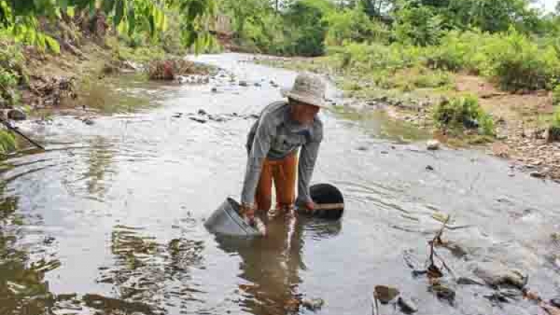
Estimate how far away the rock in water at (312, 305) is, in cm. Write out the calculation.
Opposite edges: (301, 303), (324, 303)
Physical span: about 15.1 cm
Apparent span = 324 - 301 = 23 px
Focal length: about 480 px
Distance = focal length * physical span / apparent span = 480 * 15.1 / 23 = 315.1 cm
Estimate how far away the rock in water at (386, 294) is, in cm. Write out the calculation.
Opposite edges: (373, 293), (399, 293)
Physical span: about 18.7 cm
Apparent span = 399 - 373 = 26 px
Distance = focal length * physical span / apparent span = 480 * 18.7 / 26 = 345.2 cm
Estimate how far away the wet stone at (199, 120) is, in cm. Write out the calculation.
Opposite edges: (188, 117), (206, 121)
Physical span: about 35.3 cm
Apparent span = sqrt((206 - 188)^2 + (121 - 117)^2) = 18 px
Distance = focal length * physical span / apparent span = 480 * 35.3 / 18 = 941.3 cm
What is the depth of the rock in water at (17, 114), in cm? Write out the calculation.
Opposite edges: (6, 114), (26, 114)
Physical span: about 30.1 cm
Apparent span = 26 - 6 = 20 px
Distance = focal length * physical span / apparent span = 480 * 30.1 / 20 = 722.4 cm
